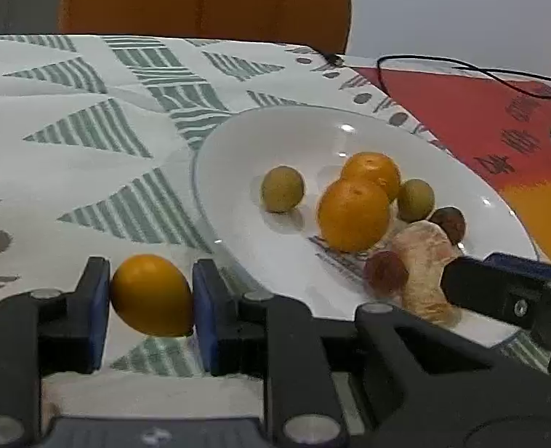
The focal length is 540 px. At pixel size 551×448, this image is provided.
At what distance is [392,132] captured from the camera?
36.9 centimetres

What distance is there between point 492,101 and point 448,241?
1.345 feet

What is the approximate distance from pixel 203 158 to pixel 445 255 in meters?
0.144

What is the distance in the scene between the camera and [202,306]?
12.2 cm

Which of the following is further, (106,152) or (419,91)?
(419,91)

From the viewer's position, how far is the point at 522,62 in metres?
0.903

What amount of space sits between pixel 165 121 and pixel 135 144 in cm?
3.9

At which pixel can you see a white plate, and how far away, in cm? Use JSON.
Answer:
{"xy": [347, 131], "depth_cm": 36.3}

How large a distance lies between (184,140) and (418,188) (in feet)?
0.514

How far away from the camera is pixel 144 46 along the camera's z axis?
0.464m

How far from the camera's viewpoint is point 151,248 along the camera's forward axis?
266mm

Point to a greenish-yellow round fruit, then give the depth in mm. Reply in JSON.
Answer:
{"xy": [280, 190], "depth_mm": 305}

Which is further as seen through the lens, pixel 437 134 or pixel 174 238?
pixel 437 134

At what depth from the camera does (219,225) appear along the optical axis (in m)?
0.248

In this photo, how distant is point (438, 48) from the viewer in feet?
3.495

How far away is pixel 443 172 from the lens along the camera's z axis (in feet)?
1.174

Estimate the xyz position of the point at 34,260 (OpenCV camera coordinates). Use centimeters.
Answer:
(-11.1, 1.9, 23.5)

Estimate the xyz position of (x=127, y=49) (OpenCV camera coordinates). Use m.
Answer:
(-0.128, -0.153, 0.446)

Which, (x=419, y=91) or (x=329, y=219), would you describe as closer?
(x=329, y=219)

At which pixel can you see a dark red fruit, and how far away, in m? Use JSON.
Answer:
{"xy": [448, 223], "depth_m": 0.321}

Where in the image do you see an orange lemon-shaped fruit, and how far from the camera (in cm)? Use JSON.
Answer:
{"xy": [151, 294], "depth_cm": 13.1}
